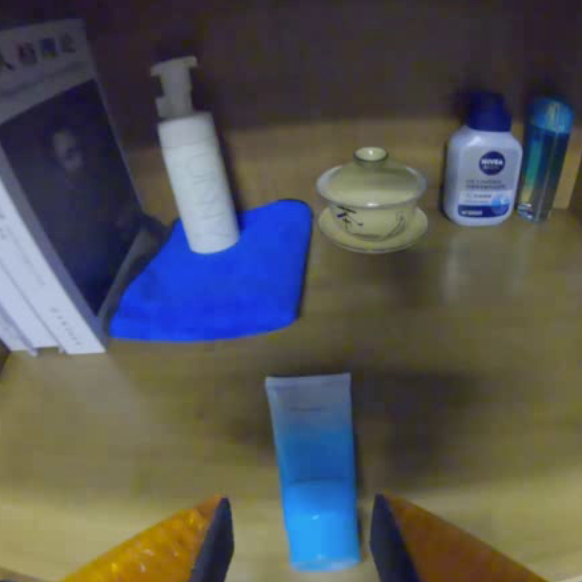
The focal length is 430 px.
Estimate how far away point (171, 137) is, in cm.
25.9
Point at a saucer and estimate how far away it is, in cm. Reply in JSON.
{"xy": [373, 245], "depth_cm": 30.5}
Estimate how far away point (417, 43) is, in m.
0.236
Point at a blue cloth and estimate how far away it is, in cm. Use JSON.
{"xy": [220, 296], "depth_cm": 27.3}
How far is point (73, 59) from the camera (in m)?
0.207
